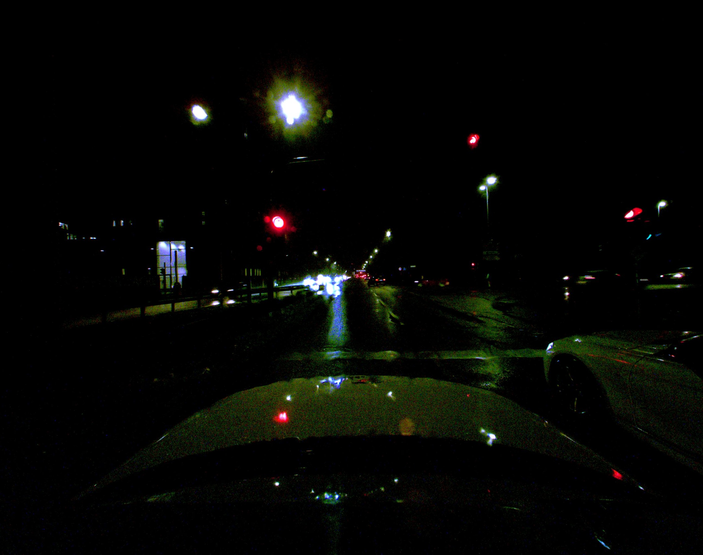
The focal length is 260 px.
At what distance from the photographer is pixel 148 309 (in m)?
9.86

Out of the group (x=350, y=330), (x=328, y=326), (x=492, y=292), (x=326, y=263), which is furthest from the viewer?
(x=326, y=263)

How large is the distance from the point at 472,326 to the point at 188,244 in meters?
46.9

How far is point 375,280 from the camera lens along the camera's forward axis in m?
39.8

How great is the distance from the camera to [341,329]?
787cm

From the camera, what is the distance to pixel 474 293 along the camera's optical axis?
19.6 m

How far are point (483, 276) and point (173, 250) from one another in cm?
4615

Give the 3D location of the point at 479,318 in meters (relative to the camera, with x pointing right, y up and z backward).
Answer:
(4.38, -1.48, -9.33)

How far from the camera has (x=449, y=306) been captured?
41.2 feet

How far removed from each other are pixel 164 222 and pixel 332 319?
45819mm

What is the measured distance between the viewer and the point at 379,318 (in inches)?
387

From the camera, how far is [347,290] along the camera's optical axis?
42.4m

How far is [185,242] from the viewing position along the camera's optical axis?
4254 cm

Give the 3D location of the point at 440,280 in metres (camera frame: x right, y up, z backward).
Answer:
(10.20, -0.52, -31.89)

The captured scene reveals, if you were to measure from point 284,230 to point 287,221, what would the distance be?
0.33 metres

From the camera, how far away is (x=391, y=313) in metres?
10.9

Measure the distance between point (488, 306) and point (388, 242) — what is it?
56.4 m

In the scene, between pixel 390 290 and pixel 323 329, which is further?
pixel 390 290

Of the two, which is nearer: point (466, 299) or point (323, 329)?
point (323, 329)

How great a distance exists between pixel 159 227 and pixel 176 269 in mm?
20253

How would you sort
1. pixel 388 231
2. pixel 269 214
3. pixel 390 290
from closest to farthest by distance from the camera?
pixel 269 214
pixel 390 290
pixel 388 231

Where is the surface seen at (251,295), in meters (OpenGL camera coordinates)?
(-5.36, -0.98, -13.46)

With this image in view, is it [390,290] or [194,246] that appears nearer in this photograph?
[390,290]
